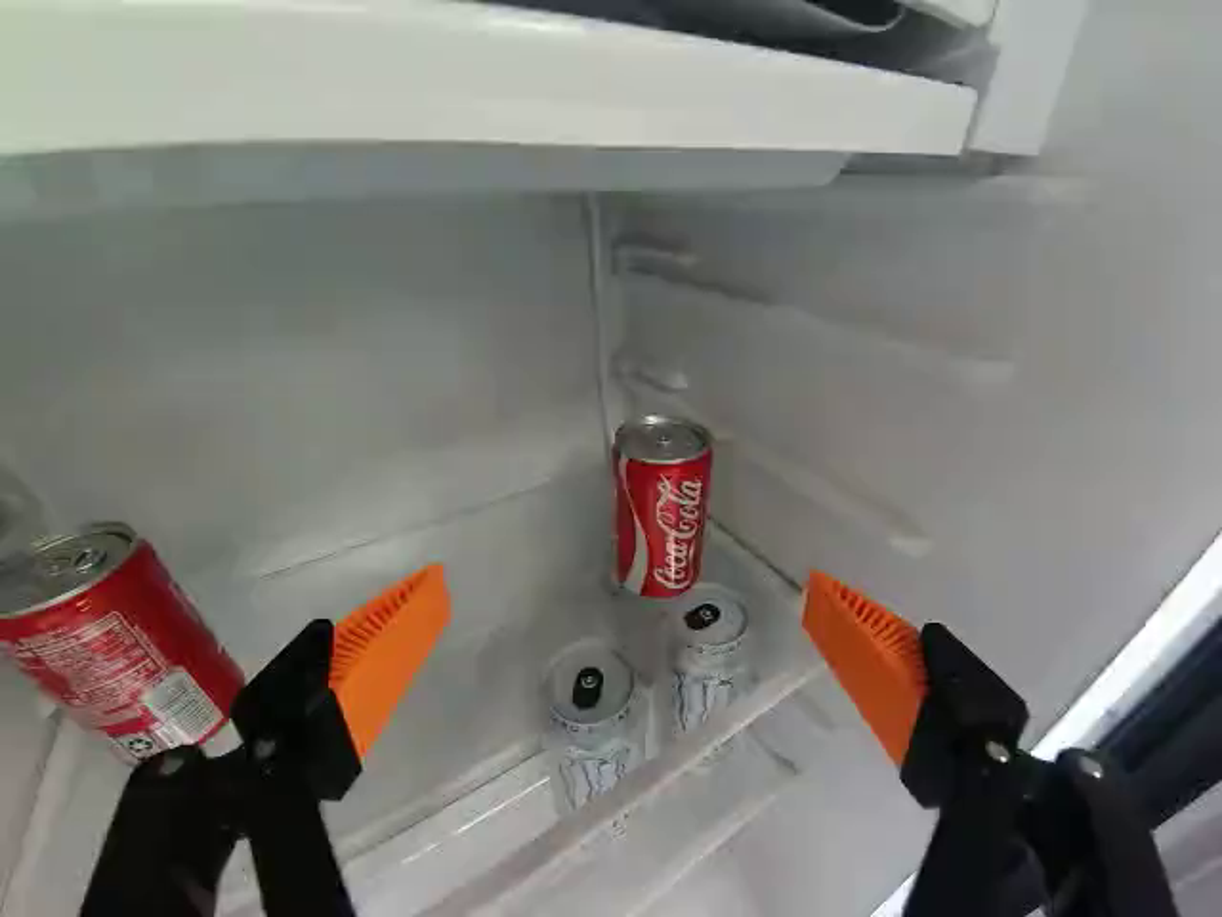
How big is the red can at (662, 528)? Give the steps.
Real size ≈ 11.1 cm
Edges: (662, 417), (662, 597)
Size in the image = 597 - 417 = 180 px
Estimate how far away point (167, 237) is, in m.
0.234
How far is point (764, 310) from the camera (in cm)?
25.3
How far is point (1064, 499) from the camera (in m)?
0.166
